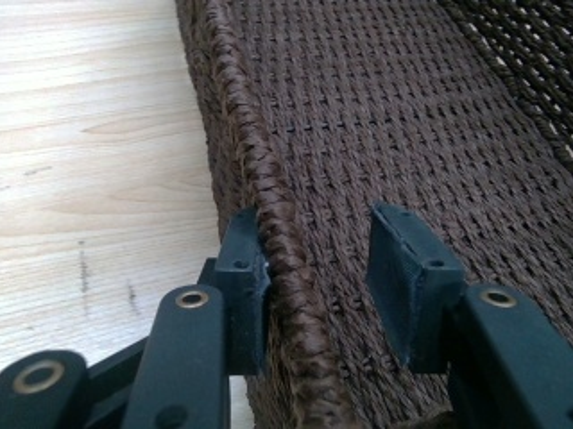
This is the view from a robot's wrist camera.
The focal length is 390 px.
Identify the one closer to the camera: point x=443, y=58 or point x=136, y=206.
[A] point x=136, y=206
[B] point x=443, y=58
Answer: A
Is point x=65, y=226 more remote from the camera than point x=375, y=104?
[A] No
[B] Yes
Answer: A
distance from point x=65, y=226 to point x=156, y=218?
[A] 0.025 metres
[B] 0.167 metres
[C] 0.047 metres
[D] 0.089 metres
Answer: C
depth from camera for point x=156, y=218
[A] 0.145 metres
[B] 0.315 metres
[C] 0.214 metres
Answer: C
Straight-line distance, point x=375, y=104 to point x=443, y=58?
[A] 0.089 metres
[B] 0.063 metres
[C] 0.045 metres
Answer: A
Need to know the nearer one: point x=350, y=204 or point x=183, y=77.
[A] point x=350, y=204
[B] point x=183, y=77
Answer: A
